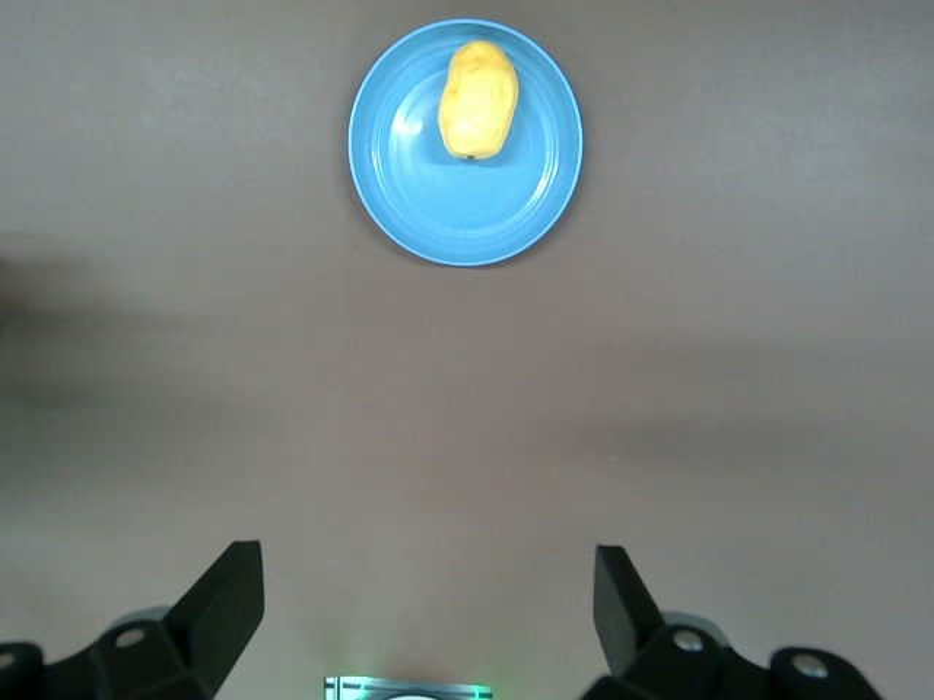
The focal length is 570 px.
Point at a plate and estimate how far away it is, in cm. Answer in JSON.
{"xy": [482, 204], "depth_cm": 50.6}
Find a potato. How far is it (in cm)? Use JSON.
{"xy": [477, 99], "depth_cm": 44.1}
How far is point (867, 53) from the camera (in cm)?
47.4
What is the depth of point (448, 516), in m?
0.594
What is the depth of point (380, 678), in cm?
65.0
